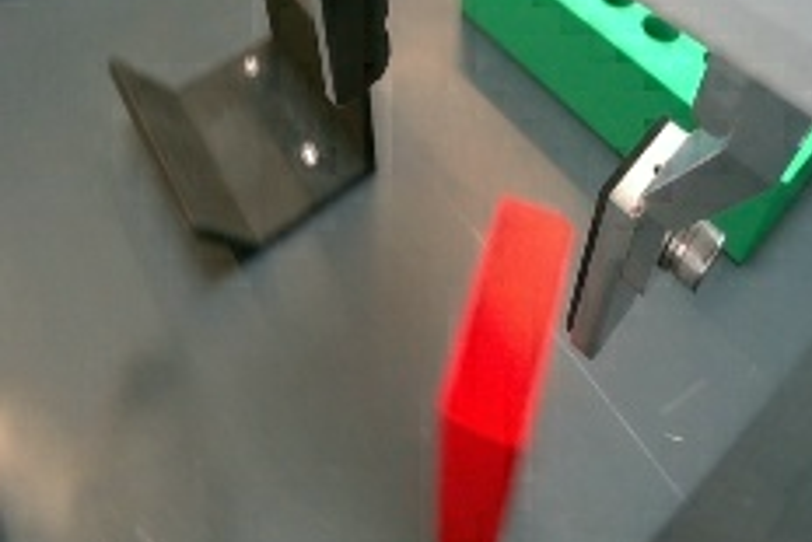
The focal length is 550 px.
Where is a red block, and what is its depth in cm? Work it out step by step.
Location: (491, 386)
Endpoints: (450, 371), (538, 395)
Apparent span = sqrt((538 - 450)^2 + (395 - 371)^2) = 91 px
Real span: about 2.5 cm
Depth = focal length * real span / apparent span = 550 * 2.5 / 91 = 15.1 cm
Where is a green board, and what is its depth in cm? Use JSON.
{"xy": [621, 68], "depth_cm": 30.4}
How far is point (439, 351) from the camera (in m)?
0.273
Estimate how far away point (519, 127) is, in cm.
34.2
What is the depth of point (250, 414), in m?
0.258
